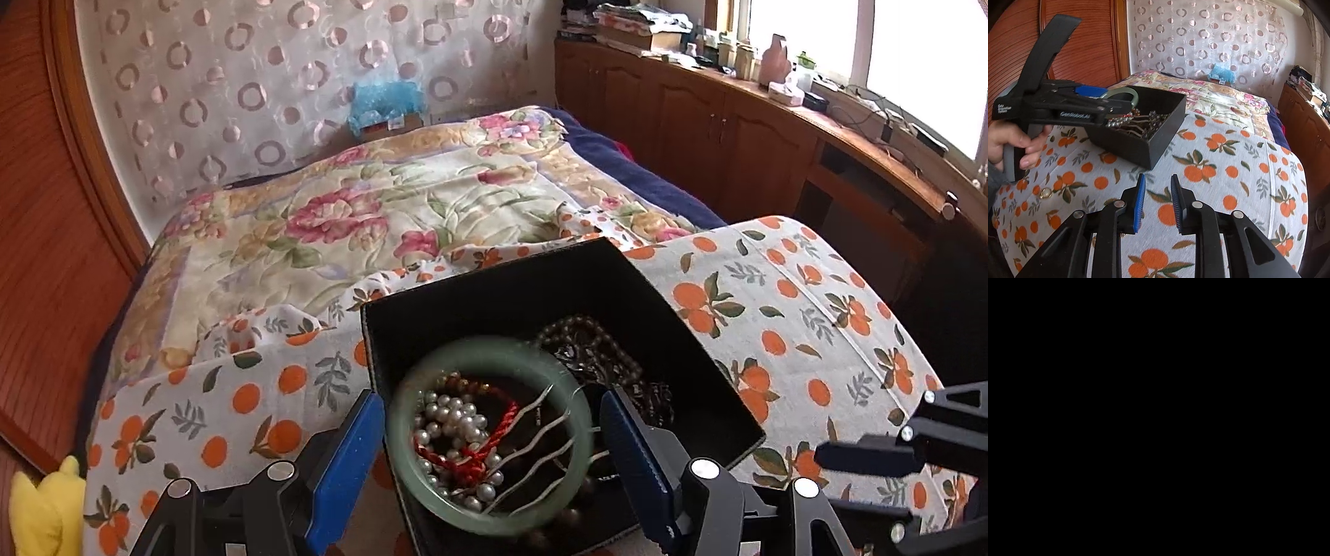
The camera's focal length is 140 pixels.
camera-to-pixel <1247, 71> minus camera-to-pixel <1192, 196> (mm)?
1322 mm
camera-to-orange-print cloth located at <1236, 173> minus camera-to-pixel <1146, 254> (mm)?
68 mm
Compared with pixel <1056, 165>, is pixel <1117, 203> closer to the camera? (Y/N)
Y
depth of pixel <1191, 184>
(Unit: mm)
161 mm
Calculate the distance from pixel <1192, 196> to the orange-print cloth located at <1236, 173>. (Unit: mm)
122 mm
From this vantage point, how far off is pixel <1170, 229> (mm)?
121 mm
